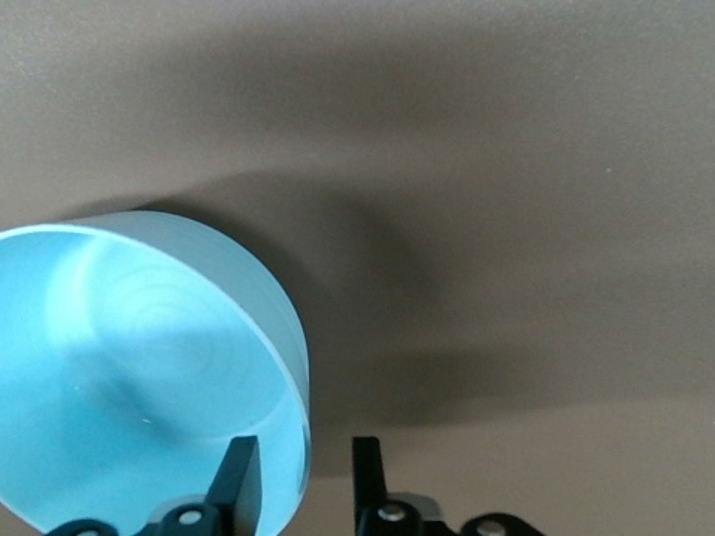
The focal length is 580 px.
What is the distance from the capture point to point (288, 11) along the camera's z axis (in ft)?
0.51

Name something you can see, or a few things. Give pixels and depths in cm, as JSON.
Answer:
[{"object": "blue bowl", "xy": [108, 372], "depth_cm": 21.0}]

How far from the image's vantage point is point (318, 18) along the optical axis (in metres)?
0.15

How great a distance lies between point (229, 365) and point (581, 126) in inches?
5.36

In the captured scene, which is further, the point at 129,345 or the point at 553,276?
the point at 129,345

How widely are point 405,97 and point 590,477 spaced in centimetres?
14.4

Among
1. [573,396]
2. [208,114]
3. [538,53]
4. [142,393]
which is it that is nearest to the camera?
[538,53]

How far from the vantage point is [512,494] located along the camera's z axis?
0.21 m

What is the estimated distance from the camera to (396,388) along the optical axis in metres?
0.20

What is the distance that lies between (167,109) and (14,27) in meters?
0.05

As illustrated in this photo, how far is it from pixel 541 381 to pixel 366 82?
0.360ft

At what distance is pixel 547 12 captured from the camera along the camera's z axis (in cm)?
14.6

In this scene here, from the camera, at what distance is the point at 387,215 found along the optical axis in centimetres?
17.6

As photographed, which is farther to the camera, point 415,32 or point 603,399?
point 603,399

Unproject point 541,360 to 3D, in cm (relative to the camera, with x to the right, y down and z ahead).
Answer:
(5.9, 3.0, 18.7)

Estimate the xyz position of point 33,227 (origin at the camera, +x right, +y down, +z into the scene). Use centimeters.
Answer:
(-8.4, -1.0, 14.7)

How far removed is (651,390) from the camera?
0.18 metres

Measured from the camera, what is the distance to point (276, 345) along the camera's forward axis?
149 millimetres
